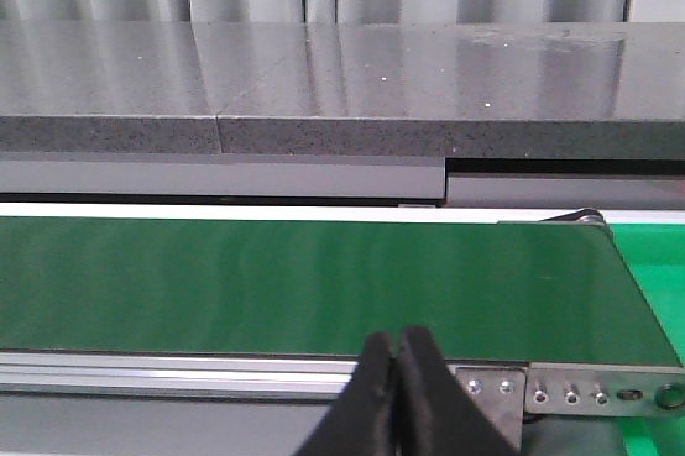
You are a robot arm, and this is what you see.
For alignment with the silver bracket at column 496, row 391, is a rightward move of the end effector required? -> yes
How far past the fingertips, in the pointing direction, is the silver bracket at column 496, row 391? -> 6.0 in
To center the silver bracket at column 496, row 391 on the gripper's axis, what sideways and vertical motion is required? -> right 1.9 in, then down 4.6 in
